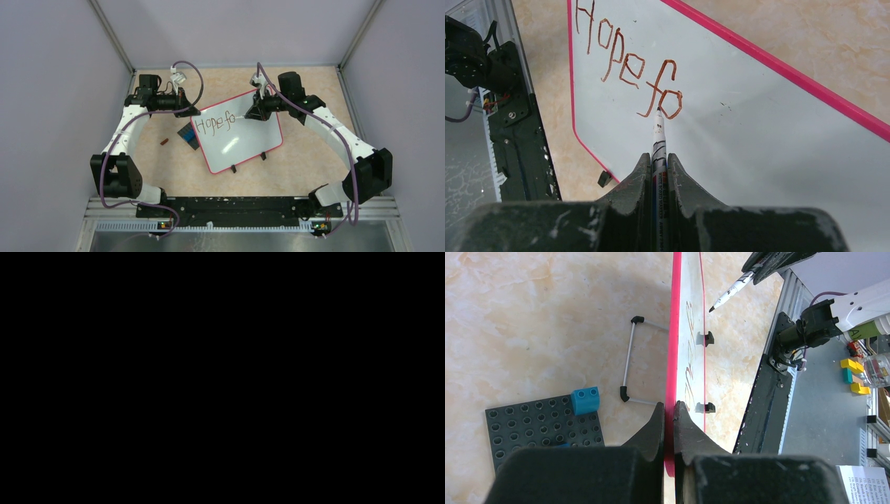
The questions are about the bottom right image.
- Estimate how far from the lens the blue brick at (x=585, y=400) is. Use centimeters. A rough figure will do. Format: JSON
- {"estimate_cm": 30}
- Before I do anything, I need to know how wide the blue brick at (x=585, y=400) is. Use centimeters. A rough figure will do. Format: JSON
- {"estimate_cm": 4}
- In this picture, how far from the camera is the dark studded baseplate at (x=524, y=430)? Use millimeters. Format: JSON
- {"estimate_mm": 280}
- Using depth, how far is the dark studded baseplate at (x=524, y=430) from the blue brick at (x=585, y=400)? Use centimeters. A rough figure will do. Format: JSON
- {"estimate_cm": 8}
